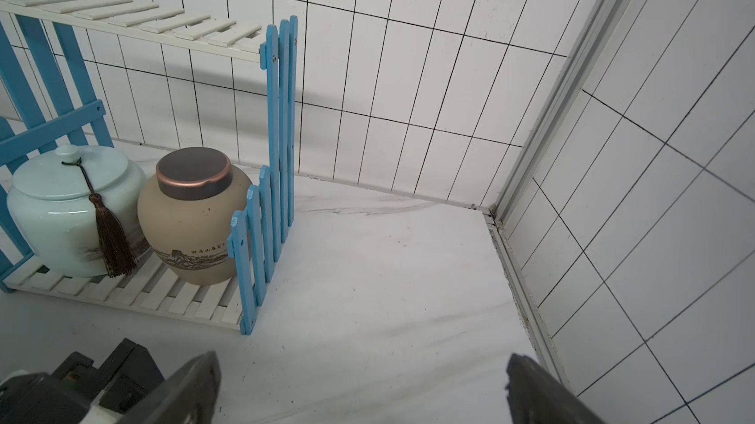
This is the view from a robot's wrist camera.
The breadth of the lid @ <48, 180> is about 5.8 cm.
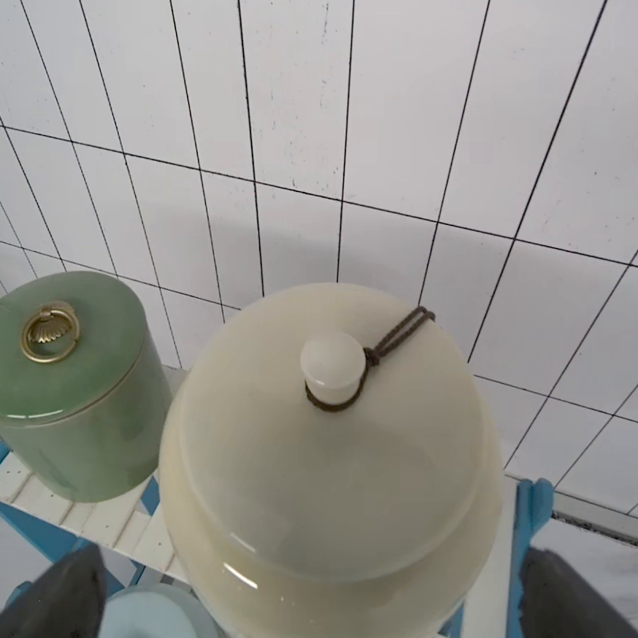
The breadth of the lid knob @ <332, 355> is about 1.9 cm.
